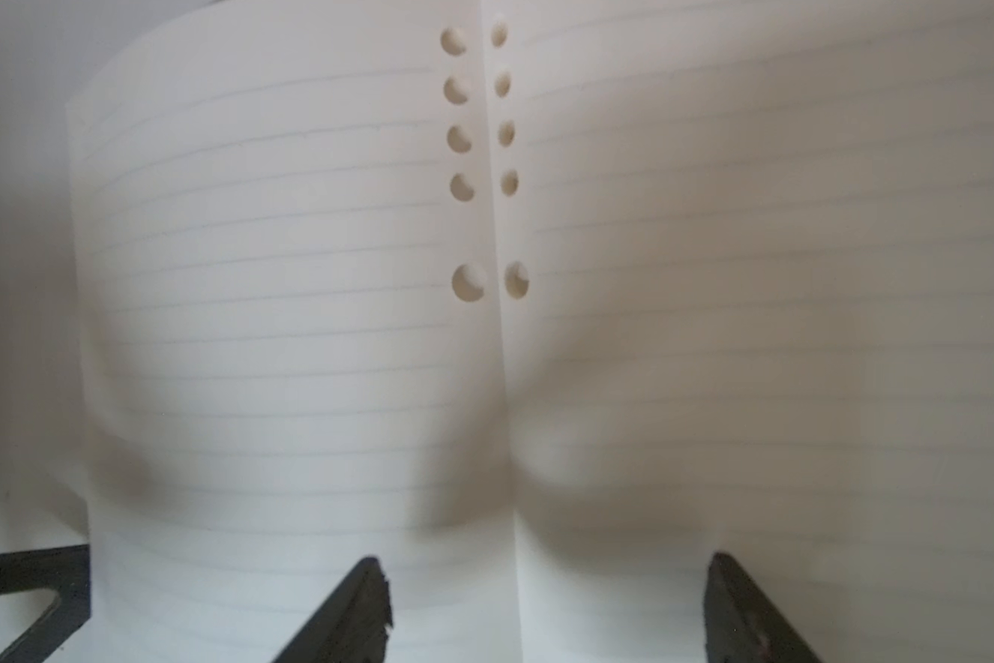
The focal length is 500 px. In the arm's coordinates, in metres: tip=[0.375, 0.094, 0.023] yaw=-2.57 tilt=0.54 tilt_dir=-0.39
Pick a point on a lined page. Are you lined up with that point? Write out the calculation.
Lined page: pixel (292, 361)
Going straight down, the gripper lands at: (558, 545)
Offset right in the image ≈ -0.070 m
Offset up in the image ≈ 0.035 m
Image right, in the arm's axes = (cos(yaw), sin(yaw)) = (cos(-2.57), sin(-2.57)) = (-0.841, -0.541)
Image up, in the arm's axes = (-sin(yaw), cos(yaw)) = (0.541, -0.841)
Move = offset right × image right + offset up × image up = -0.070 × (-0.841, -0.541) + 0.035 × (0.541, -0.841) = (0.078, 0.008) m
New position = tip + move = (0.375, 0.094) + (0.078, 0.008) = (0.453, 0.102) m
Length of the move = √(0.078² + 0.008²) = 0.078 m
Lined up (within 0.02 m)? 0.078 ≥ 0.02, so no
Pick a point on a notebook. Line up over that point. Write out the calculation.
Notebook: pixel (722, 226)
Going straight down, the gripper lands at: (558, 545)
Offset right in the image ≈ 0.033 m
Offset up in the image ≈ 0.064 m
Image right, in the arm's axes = (cos(yaw), sin(yaw)) = (cos(-2.57), sin(-2.57)) = (-0.841, -0.541)
Image up, in the arm's axes = (-sin(yaw), cos(yaw)) = (0.541, -0.841)
Move = offset right × image right + offset up × image up = 0.033 × (-0.841, -0.541) + 0.064 × (0.541, -0.841) = (0.007, -0.072) m
New position = tip + move = (0.375, 0.094) + (0.007, -0.072) = (0.382, 0.022) m
Length of the move = √(0.007² + (-0.072)²) = 0.072 m
Lined up already (within 0.02 m)? 0.072 ≥ 0.02, so no
